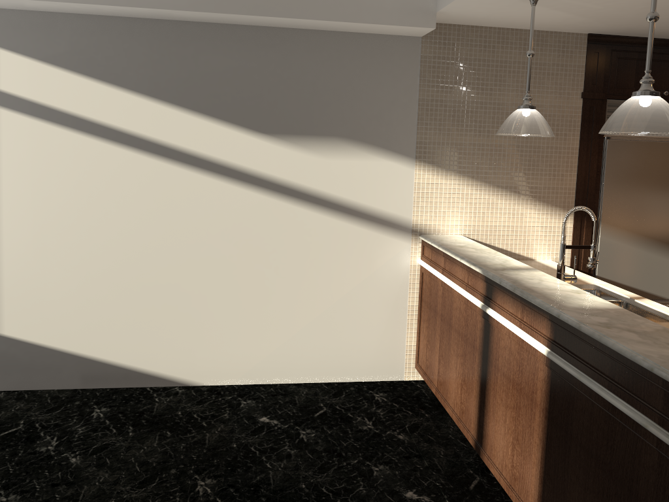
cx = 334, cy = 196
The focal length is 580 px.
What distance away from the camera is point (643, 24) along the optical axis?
3.85 meters

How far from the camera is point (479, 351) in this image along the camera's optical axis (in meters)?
3.14

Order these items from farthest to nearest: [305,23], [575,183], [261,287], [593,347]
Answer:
[575,183] → [261,287] → [305,23] → [593,347]

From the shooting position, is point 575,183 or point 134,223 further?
point 575,183

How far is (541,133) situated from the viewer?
3.10 m

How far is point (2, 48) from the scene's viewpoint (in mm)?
3643

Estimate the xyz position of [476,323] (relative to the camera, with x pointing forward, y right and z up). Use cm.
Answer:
(318, 78, -70)

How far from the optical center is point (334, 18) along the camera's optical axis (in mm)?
3631

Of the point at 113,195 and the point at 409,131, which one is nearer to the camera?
the point at 113,195

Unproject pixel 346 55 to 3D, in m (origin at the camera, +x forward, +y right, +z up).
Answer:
(3.97, 0.08, 0.97)

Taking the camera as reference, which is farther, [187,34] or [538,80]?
[538,80]

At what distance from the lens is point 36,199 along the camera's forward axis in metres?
3.76

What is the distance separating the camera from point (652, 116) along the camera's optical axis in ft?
7.07

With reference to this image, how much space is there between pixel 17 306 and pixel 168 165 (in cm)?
136

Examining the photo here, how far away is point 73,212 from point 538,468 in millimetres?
3101

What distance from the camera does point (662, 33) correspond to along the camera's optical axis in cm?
409

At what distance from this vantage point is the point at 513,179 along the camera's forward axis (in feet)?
13.9

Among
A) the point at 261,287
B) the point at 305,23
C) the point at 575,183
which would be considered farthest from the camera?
the point at 575,183

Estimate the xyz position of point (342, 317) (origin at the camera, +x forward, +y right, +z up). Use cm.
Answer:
(415, 6, -87)

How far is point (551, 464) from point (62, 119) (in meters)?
3.39

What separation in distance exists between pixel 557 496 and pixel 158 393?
8.56 feet

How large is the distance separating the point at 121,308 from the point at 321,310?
53.9 inches

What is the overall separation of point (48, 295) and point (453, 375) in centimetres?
268
